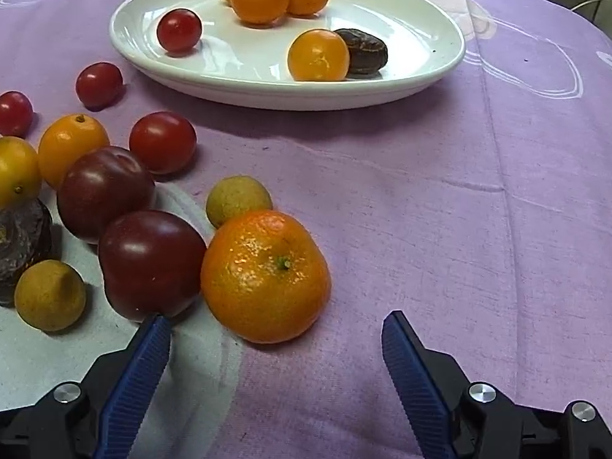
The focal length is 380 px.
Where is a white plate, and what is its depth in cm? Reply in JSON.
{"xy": [236, 64], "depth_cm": 22.9}
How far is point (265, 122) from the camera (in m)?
0.201
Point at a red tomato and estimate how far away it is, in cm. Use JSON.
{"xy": [160, 139], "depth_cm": 16.0}
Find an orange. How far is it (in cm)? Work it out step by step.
Location: (263, 269)
Opposite edges: (226, 222), (300, 333)
Apparent size = √((300 − 226)² + (333 − 222)²) = 133 px
Actual size ≈ 4.2 cm
Distance = focal length × actual size / apparent size = 380 × 4.2 / 133 = 12.0 cm
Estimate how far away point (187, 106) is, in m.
0.210
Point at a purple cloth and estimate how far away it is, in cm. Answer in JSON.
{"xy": [525, 205], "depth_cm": 16.9}
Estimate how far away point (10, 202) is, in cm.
14.2
